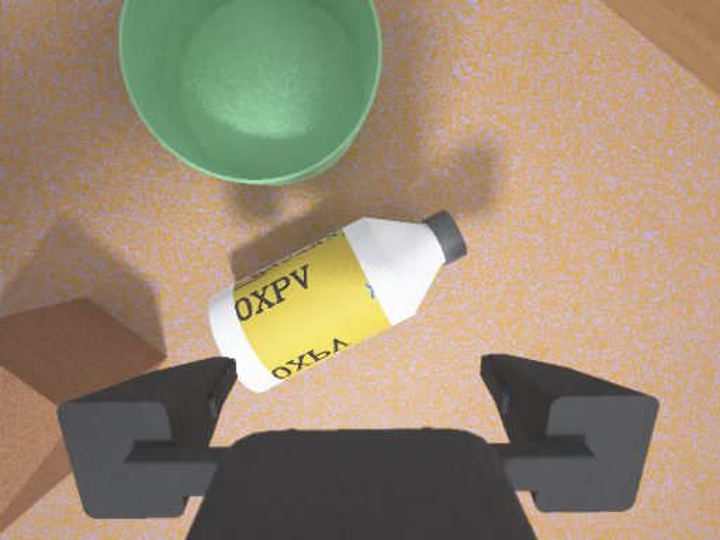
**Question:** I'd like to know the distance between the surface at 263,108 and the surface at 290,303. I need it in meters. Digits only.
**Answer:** 0.129

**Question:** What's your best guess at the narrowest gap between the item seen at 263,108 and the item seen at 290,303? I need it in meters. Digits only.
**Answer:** 0.035

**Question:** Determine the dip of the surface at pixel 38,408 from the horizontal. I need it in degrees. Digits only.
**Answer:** 0

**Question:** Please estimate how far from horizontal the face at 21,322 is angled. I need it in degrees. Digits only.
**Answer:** 90

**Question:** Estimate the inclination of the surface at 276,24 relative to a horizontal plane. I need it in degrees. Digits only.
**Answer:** 0

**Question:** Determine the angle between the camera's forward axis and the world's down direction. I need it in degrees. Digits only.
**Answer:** 6

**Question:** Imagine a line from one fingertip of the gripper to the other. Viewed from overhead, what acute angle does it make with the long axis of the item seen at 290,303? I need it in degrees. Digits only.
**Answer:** 27

